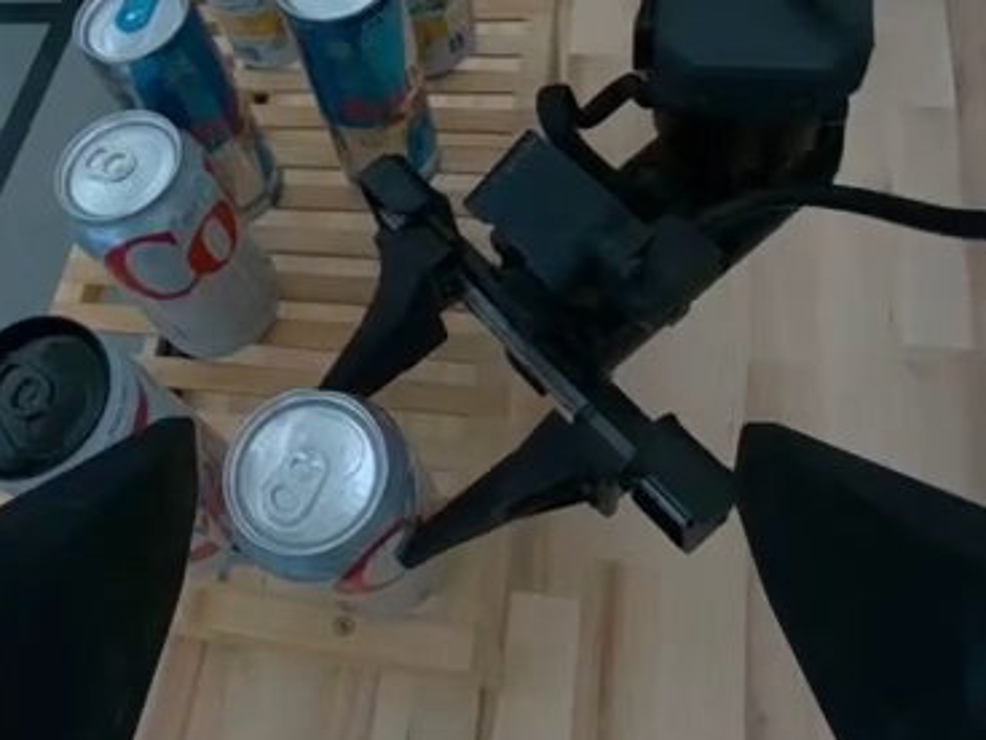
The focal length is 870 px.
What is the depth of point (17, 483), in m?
0.253
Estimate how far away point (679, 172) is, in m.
0.306
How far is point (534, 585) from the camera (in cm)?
52.3
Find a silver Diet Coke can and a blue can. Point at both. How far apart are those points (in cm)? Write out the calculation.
Silver Diet Coke can: pixel (330, 494), depth ≈ 26.8 cm
Blue can: pixel (146, 38), depth ≈ 35.8 cm
Offset in the image plane ≈ 19.0 cm
Depth offset = 35.8 - 26.8 = 9.0 cm
Total distance = √(offset in the image plane² + depth offset²) = √(19.0² + 9.0²) = 21.0 cm
